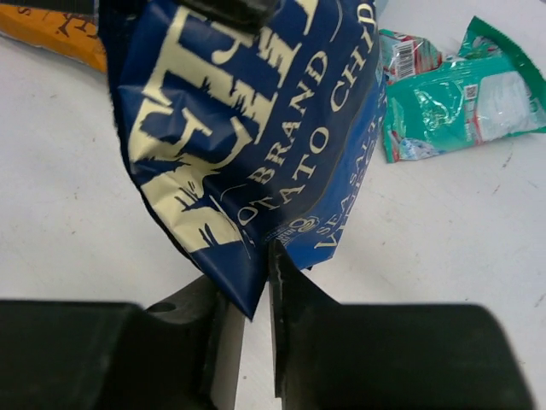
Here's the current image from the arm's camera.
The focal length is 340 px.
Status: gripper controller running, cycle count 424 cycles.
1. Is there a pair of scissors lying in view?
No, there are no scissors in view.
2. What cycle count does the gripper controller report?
The gripper controller reports a count of 424 cycles.
3. Is pixel (221, 199) at a shallower depth than pixel (440, 171)?
Yes.
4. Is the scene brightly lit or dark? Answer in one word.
Bright
5. How long would a straight line from the white tabletop at (444, 248) to pixel (221, 199) be in inches?
10.4 inches.
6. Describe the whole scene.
A black two-fingered gripper holds a dark blue bag with cream lettering above a white surface. A crumpled green packet with some red on it lies at the upper right, and part of an orange item shows at the upper left.
7. Please tell me the depth of pixel (363, 234) as seen from the camera. [inches]
11.6 inches.
8. Is the white tabletop at (444, 248) less than 7 inches out from the lens?
No.
